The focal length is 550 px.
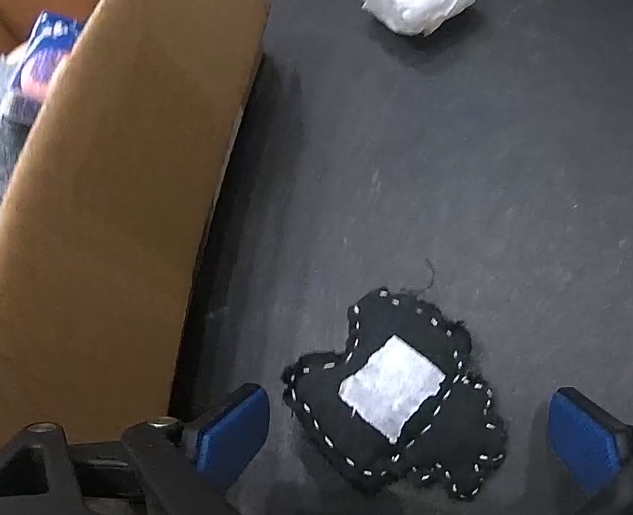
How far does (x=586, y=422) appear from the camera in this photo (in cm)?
10.1

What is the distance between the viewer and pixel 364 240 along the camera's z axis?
0.194 metres

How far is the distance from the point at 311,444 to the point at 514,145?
5.02 inches

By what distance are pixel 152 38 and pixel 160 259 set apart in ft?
0.226

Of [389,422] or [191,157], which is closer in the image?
[389,422]

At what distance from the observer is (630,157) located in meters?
0.174

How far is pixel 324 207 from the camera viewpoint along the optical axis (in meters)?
0.204

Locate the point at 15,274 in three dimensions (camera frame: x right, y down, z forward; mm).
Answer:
(-74, 4, 120)

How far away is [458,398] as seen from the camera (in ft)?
0.489

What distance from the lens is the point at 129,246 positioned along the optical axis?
15.6 cm

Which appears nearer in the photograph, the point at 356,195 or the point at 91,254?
the point at 91,254

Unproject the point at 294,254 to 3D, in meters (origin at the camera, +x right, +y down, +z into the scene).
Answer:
(-0.008, -0.001, 0.201)

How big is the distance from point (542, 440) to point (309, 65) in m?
0.179

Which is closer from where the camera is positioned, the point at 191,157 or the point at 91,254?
the point at 91,254

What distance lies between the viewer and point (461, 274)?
178 millimetres

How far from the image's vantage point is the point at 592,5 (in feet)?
0.666

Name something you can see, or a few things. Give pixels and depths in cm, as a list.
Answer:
- box [97, 172]: 14.4 cm
- white square [393, 401]: 15.1 cm
- black tray [577, 188]: 17.6 cm

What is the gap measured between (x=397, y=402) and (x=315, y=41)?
6.59 inches
